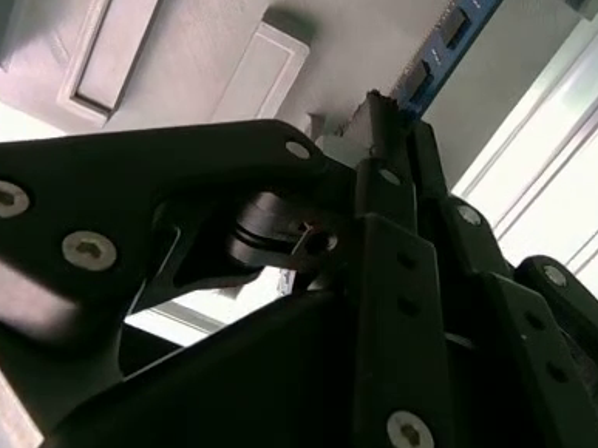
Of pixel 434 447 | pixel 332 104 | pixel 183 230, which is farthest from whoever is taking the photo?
pixel 332 104

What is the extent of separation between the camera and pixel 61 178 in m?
0.083

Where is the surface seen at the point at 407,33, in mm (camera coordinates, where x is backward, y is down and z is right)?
(-193, -62, 35)

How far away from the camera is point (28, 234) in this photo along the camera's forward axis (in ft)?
0.239

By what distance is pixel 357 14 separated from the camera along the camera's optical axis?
19.0cm

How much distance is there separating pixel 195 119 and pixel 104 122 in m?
0.030

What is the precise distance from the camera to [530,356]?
8.4cm

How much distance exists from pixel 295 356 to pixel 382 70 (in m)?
0.143

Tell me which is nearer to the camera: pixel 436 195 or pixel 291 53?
pixel 436 195

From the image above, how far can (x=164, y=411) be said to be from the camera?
64 millimetres

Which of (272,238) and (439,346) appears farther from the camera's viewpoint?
(272,238)

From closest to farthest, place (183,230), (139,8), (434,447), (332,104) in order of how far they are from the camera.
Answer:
(434,447) < (183,230) < (139,8) < (332,104)

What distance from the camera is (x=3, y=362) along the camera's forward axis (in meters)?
0.070

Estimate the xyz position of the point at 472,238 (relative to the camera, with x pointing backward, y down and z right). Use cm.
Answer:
(-11.7, 0.3, 3.4)

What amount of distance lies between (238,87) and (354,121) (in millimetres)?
52

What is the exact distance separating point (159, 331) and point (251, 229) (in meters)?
0.187

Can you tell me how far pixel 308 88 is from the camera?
20.6 cm

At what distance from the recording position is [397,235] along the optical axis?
3.87 inches

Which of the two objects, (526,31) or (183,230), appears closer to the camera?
(183,230)

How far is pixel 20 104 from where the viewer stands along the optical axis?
21.7cm

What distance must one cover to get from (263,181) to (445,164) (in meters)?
0.131

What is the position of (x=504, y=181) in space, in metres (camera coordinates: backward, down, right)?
(-0.229, -0.016, 0.079)
